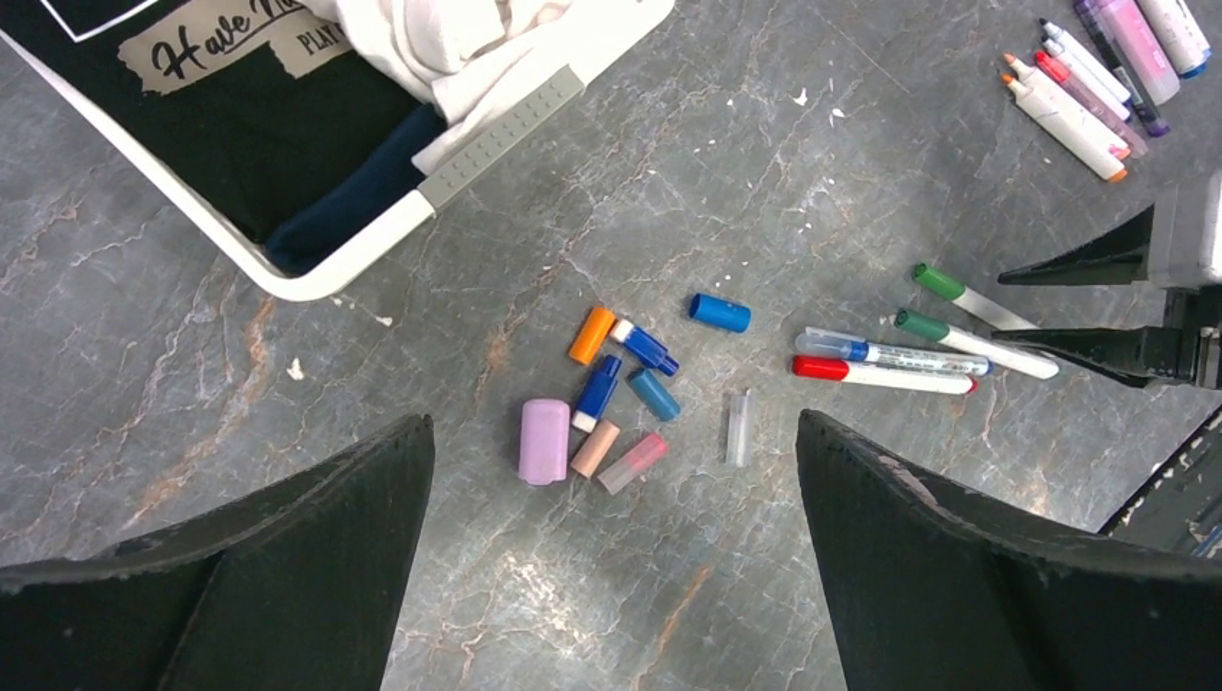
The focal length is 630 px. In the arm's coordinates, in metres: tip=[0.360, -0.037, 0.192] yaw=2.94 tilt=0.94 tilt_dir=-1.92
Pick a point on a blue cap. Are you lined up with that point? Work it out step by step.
Blue cap: pixel (711, 310)
Spot straight below the gripper: (549, 400)
Error right in the image ≈ 0.087 m
Error up in the image ≈ 0.047 m
Image right, in the arm's axes = (cos(yaw), sin(yaw)) = (cos(2.94), sin(2.94)) = (-0.980, 0.200)
Image up, in the arm's axes = (-sin(yaw), cos(yaw)) = (-0.200, -0.980)
Move = error right × image right + error up × image up = 0.087 × (-0.980, 0.200) + 0.047 × (-0.200, -0.980) = (-0.095, -0.029) m
Goal = tip + move = (0.360, -0.037) + (-0.095, -0.029) = (0.265, -0.066) m
Distance to move = √((-0.095)² + (-0.029)²) = 0.099 m
Lined up (within 0.02 m)? 0.099 ≥ 0.02, so no
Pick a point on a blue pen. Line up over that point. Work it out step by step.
Blue pen: pixel (824, 344)
Spot straight below the gripper: (549, 400)
Error right in the image ≈ 0.160 m
Error up in the image ≈ 0.029 m
Image right, in the arm's axes = (cos(yaw), sin(yaw)) = (cos(2.94), sin(2.94)) = (-0.980, 0.200)
Image up, in the arm's axes = (-sin(yaw), cos(yaw)) = (-0.200, -0.980)
Move = error right × image right + error up × image up = 0.160 × (-0.980, 0.200) + 0.029 × (-0.200, -0.980) = (-0.163, 0.004) m
Goal = tip + move = (0.360, -0.037) + (-0.163, 0.004) = (0.197, -0.033) m
Distance to move = √((-0.163)² + 0.004²) = 0.163 m
Already lined up (within 0.02 m)? 0.163 ≥ 0.02, so no
